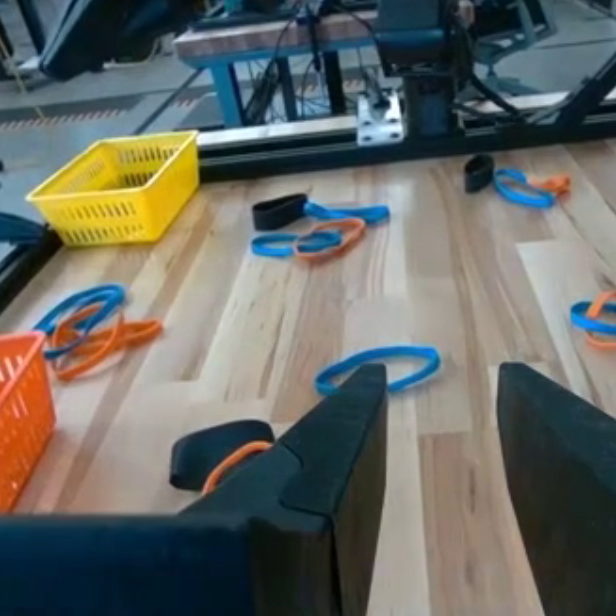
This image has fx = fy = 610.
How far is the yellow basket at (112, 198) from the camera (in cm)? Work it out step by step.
Actual size ≈ 15.4 cm
Edge pixels: (29, 200), (196, 183)
Apparent size = √((196 − 29)² + (200 − 183)²) = 168 px
Distance from the camera = focal length × actual size / apparent size = 610 × 15.4 / 168 = 55.9 cm
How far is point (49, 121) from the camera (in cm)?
431.7
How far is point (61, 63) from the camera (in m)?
0.302
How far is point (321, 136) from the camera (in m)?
0.705
